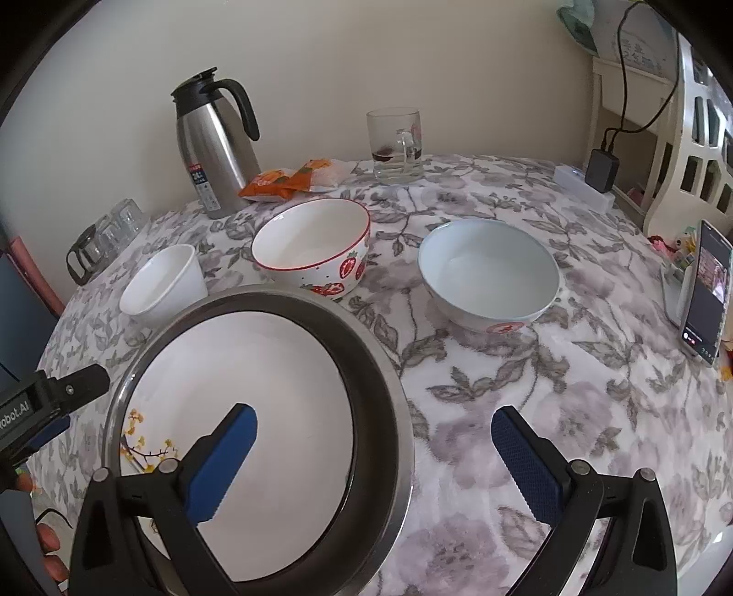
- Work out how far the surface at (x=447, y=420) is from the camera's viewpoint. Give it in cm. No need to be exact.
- 18 centimeters
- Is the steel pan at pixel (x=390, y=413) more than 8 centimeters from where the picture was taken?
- yep
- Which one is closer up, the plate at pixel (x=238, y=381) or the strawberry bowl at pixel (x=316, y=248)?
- the plate
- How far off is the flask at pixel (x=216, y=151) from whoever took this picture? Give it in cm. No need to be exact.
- 34 centimeters
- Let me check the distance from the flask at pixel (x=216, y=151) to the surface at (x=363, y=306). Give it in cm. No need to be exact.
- 37 centimeters
